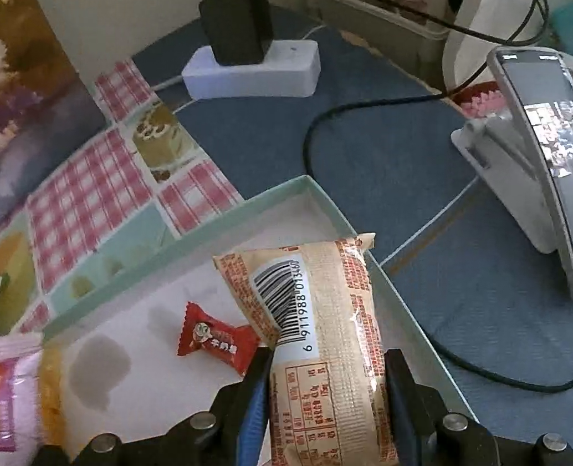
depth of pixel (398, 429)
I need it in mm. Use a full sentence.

The range from the camera to pixel (398, 429) is 76mm.

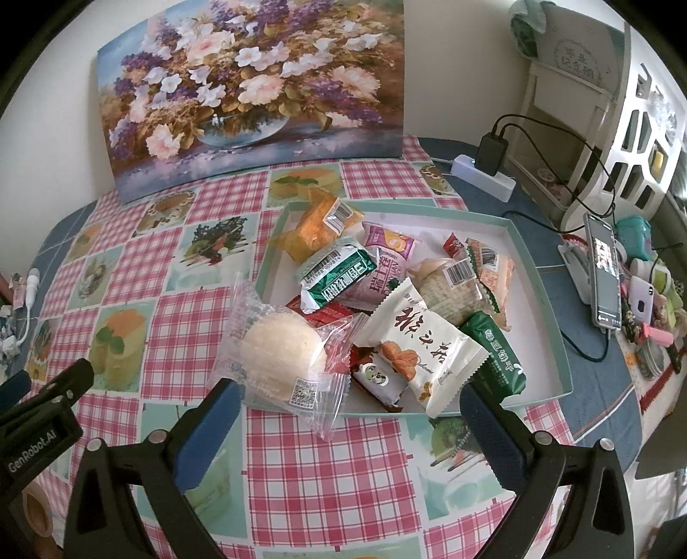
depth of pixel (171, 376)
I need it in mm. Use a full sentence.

The range from the camera to pixel (171, 376) is 206mm.

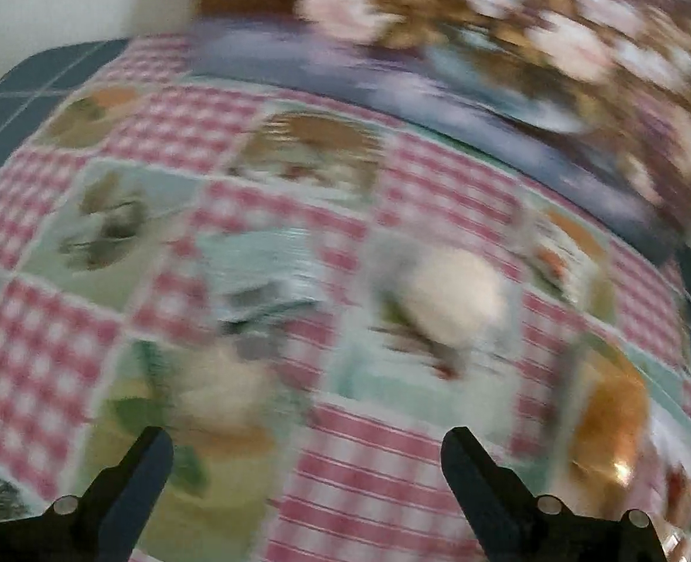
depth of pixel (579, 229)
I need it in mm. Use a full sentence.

The range from the camera to pixel (579, 229) is 304mm.

